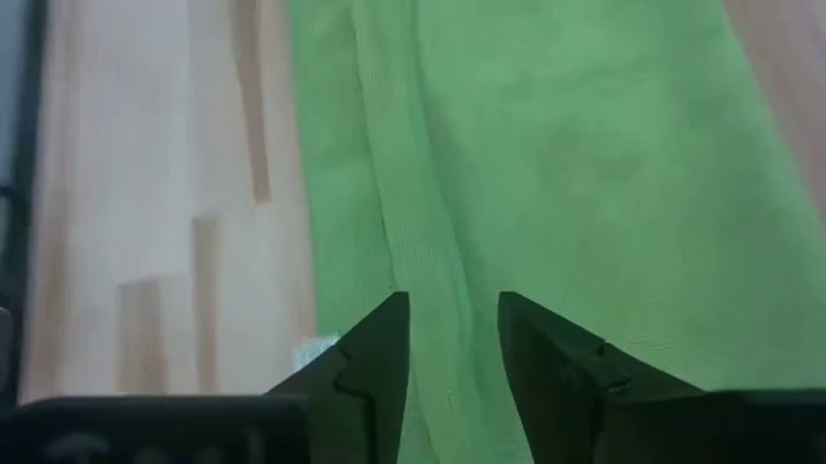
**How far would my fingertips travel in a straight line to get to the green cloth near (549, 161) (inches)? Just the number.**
4.1

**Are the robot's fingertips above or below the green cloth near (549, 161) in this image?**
below

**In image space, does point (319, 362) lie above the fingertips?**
no

